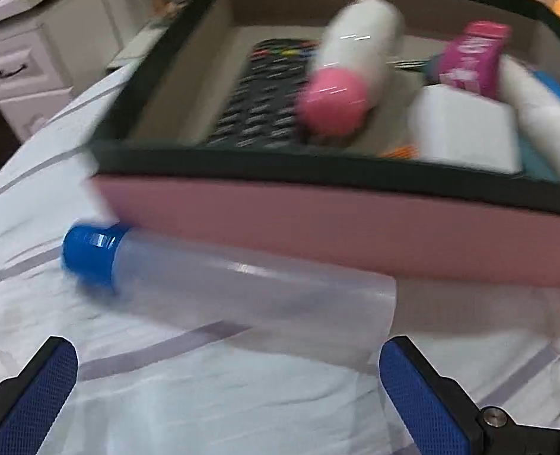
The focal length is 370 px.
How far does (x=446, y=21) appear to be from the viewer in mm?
242

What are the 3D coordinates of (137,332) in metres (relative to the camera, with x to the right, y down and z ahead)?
(-0.051, 0.039, 0.123)

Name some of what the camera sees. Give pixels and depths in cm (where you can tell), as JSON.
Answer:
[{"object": "clear blue-capped bottle", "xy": [234, 292]}, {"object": "pink box", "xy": [382, 229], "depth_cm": 11.1}]

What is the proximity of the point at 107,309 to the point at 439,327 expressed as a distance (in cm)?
12.6

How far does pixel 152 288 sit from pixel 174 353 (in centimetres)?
2.4

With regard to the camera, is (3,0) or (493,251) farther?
(3,0)

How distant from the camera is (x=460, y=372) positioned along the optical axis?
11.2 cm

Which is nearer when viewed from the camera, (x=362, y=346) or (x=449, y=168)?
(x=449, y=168)

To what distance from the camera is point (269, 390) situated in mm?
112

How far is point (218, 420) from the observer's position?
0.105 m

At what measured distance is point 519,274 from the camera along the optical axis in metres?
0.120

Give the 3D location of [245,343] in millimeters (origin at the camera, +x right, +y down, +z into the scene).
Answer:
(-11, 40, 122)

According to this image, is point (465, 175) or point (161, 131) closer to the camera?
point (465, 175)

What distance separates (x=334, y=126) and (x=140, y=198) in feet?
0.272

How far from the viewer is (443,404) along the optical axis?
7.4cm

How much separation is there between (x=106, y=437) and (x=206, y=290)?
0.063m

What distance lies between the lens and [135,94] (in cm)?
13.2

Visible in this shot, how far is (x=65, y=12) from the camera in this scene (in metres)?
0.612
